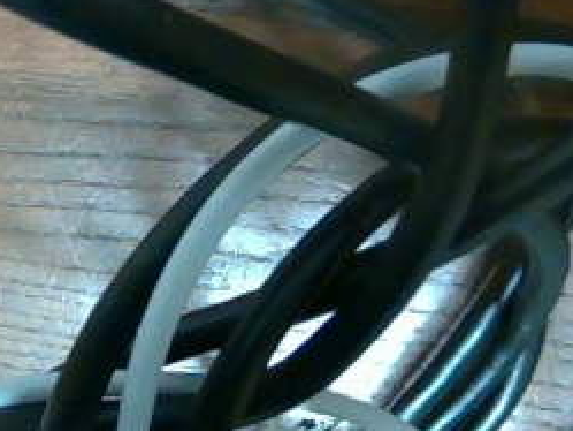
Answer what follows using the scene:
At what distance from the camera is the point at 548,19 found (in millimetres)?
111

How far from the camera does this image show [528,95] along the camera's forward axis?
11.4cm

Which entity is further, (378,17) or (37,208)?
(37,208)

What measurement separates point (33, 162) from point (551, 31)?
8.5 centimetres

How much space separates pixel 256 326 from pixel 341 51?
0.050m

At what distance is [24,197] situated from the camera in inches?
5.36

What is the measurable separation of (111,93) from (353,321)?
2.45 inches

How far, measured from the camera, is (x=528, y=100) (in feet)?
0.373

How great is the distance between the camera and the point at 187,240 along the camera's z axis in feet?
0.273

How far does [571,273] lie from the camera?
4.80 inches

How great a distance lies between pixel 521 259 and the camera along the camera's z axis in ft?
0.388

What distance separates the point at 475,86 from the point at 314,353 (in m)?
0.034

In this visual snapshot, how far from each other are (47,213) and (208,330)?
0.201 ft

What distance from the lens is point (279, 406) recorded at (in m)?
0.087

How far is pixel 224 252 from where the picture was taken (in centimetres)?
13.2

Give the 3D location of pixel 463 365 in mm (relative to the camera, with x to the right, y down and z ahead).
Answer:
(27, 24, 124)

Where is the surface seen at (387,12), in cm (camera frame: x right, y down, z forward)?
(1.4, -2.9, 11.3)

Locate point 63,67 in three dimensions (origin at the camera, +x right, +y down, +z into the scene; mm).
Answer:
(-38, -26, 126)

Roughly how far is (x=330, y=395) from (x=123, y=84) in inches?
2.43

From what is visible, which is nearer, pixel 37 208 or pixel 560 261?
pixel 560 261
